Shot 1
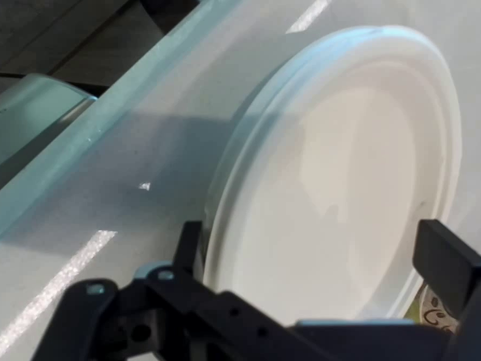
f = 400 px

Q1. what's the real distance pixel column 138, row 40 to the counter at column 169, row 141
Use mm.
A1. 144 millimetres

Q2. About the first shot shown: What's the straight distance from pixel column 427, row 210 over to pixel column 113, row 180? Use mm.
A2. 224 millimetres

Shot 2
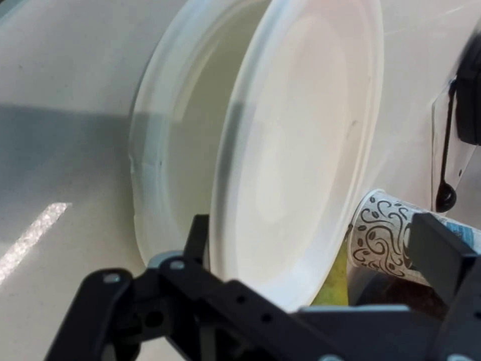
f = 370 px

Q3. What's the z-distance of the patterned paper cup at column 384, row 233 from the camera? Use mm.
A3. 343 millimetres

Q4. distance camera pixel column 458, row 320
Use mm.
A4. 81 millimetres

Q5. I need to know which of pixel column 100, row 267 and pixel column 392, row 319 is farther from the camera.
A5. pixel column 100, row 267

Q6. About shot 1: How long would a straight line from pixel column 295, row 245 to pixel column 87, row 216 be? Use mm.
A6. 116 millimetres

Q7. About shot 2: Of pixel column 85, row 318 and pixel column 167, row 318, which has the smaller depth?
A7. pixel column 85, row 318

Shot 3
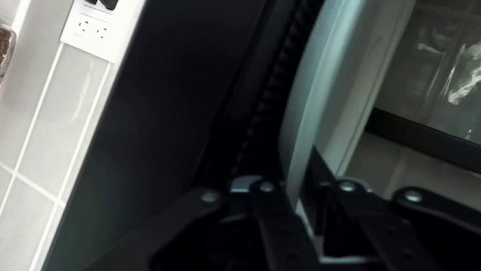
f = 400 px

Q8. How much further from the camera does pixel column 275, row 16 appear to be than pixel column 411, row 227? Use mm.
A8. 35 millimetres

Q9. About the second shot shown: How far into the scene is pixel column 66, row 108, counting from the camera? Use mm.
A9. 151 millimetres

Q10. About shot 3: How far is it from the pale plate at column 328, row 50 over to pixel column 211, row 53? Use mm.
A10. 40 millimetres

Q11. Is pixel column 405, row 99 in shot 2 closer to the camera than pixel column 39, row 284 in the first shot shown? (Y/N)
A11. N

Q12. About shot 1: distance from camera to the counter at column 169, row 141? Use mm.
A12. 164 millimetres

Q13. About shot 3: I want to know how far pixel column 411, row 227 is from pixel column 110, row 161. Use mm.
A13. 103 millimetres

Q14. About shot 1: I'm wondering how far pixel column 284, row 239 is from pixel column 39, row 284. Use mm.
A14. 120 millimetres

